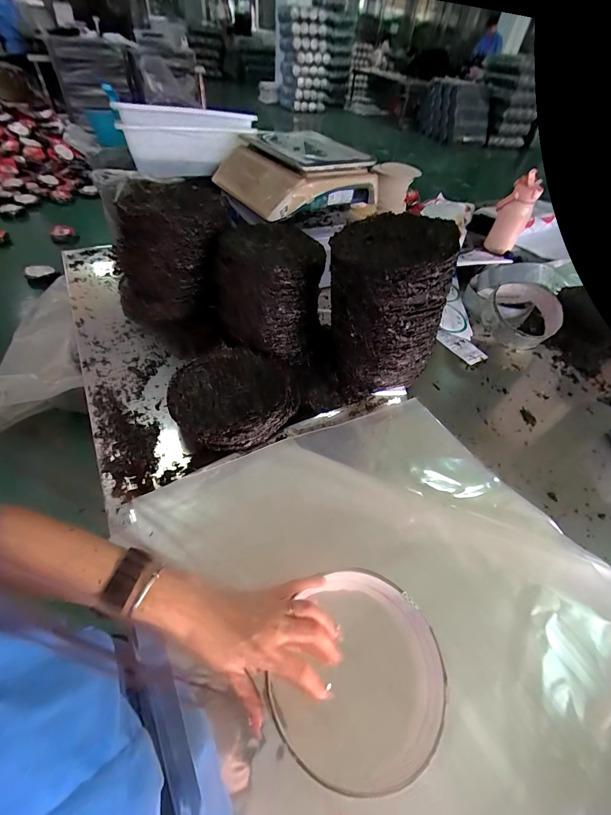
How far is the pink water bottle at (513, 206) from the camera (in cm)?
115.3
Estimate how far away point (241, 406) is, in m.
0.567
